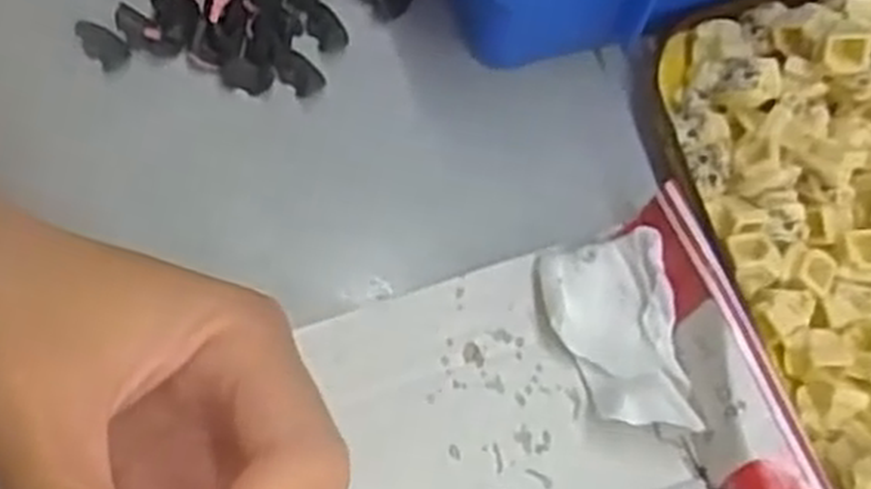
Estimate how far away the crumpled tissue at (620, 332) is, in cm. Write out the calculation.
Edge pixels: (638, 226), (687, 437)
Actual size ≈ 5.6 cm
Size in pixels = √((687 - 638)² + (437 - 226)²) = 217 px
Focal length ≈ 1000 px
Depth = focal length · actual size / size in pixels = 1000 · 5.6 / 217 = 25.8 cm
